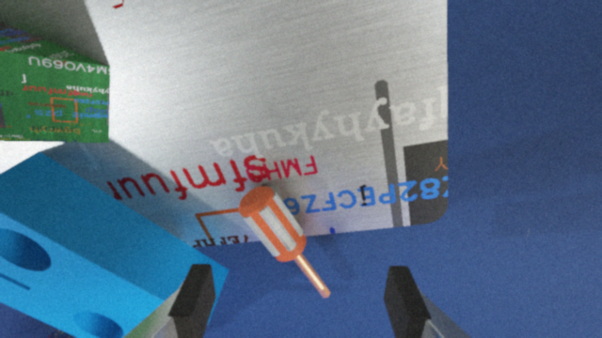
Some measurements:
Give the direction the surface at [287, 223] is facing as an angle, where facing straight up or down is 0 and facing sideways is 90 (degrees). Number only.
67
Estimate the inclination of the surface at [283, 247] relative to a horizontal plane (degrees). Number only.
7
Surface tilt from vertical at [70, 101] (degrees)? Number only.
53
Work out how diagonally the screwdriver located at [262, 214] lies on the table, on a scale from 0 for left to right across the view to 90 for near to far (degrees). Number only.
61
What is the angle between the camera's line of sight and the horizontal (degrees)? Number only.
56
